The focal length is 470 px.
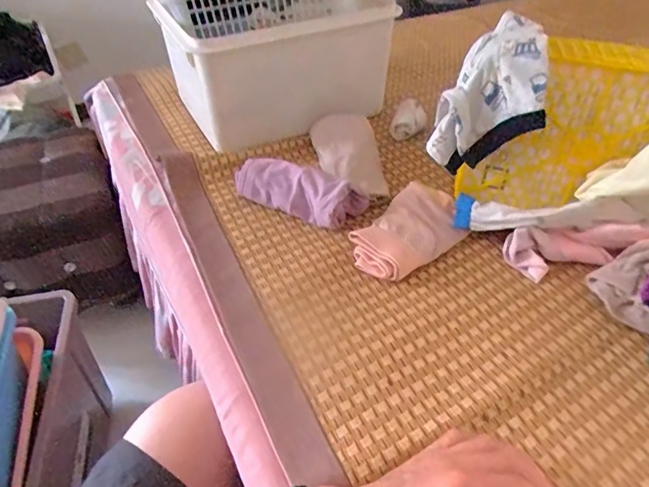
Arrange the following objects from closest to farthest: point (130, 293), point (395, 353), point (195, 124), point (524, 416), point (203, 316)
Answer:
point (524, 416) < point (395, 353) < point (203, 316) < point (195, 124) < point (130, 293)

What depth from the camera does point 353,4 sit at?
2.302ft

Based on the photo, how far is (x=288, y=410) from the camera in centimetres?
45.4

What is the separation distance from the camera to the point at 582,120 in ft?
1.76

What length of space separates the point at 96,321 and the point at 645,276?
1.22m

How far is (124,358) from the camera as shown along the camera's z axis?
4.042ft

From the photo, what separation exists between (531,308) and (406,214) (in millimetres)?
186

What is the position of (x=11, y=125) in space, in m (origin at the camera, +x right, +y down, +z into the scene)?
(-1.162, -0.437, 1.756)

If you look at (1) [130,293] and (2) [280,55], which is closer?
(2) [280,55]

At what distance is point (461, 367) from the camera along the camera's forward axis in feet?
1.56

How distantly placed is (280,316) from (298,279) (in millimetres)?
54

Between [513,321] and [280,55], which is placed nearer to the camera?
[513,321]

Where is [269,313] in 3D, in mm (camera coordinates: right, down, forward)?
(-63, 81, 544)

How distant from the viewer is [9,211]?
1.08 meters

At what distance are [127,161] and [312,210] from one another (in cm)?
35.1

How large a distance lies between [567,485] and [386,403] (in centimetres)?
16.1

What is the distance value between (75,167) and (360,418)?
45.27 inches

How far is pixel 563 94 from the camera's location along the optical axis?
1.735 feet

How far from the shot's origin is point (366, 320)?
0.52m

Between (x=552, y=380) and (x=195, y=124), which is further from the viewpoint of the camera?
(x=195, y=124)

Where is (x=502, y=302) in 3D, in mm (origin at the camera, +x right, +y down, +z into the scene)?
(201, 67, 535)

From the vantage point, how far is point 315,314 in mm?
528

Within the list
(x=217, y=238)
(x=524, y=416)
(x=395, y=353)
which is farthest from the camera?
(x=217, y=238)
